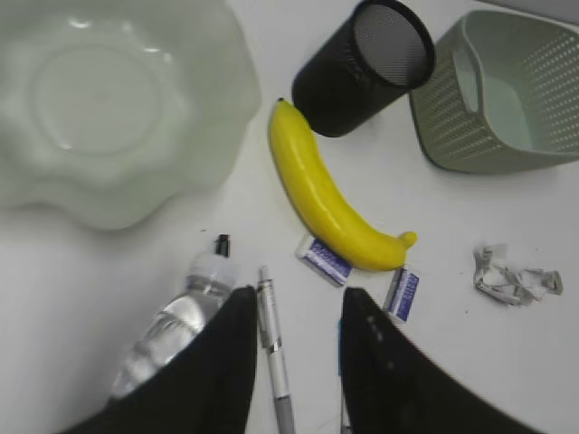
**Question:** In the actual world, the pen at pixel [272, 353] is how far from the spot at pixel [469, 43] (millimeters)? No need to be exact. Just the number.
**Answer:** 304

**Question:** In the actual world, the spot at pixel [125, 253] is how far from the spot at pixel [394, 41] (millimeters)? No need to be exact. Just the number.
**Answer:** 266

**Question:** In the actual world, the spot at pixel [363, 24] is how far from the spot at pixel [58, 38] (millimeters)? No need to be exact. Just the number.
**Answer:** 228

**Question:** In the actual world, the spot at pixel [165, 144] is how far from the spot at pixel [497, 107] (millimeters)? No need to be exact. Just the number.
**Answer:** 399

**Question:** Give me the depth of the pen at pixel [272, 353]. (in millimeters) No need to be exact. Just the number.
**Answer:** 334

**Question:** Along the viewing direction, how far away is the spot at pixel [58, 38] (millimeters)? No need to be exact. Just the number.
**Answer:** 326

